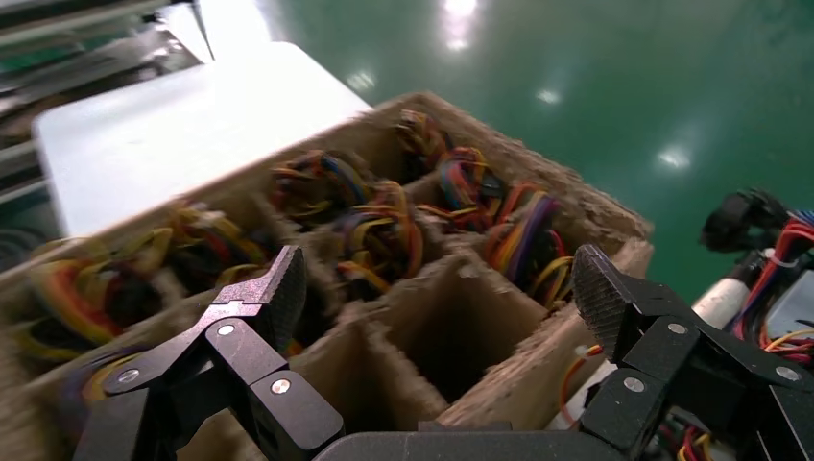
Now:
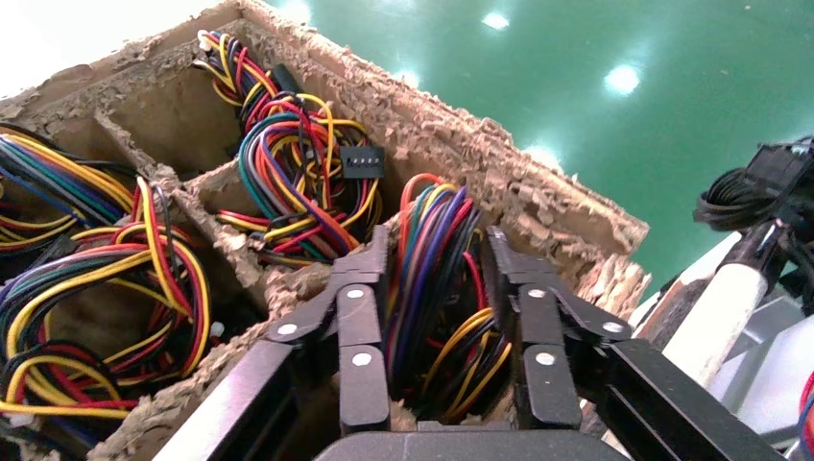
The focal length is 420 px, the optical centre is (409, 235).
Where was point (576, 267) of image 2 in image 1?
[615, 246]
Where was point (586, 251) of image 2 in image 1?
[620, 236]
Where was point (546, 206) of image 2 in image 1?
[599, 213]
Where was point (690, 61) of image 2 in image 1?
[737, 144]
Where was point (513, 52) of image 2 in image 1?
[568, 126]
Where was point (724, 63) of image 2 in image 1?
[771, 148]
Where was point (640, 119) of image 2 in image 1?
[686, 193]
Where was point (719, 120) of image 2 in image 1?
hidden
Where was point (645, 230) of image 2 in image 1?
[652, 226]
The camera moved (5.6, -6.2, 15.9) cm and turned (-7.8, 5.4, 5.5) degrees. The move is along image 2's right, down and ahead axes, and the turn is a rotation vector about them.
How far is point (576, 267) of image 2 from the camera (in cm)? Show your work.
Match in image 1: (615, 246)
Lens distortion: small
Without the rotation = (615, 246) rotated by (7.8, -5.4, -5.5) degrees = (567, 172)
Parallax in y = 172 - 267 = -95 px
Pixels from centre = 172 - 235 = -63 px
Depth = (focal length × move down - pixels from centre × move ahead) / parallax = (420 × (-6.2) - (-63) × 15.9) / (-95) = (-2604 - (-1001.7)) / (-95) = -1602.3 / (-95) = 16.9 cm
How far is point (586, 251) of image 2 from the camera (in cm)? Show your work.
Match in image 1: (620, 236)
Lens distortion: small
Without the rotation = (620, 236) rotated by (7.8, -5.4, -5.5) degrees = (571, 162)
Parallax in y = 162 - 251 = -89 px
Pixels from centre = 162 - 235 = -73 px
Depth = (focal length × move down - pixels from centre × move ahead) / parallax = (420 × (-6.2) - (-73) × 15.9) / (-89) = (-2604 - (-1160.7)) / (-89) = -1443.3 / (-89) = 16.2 cm
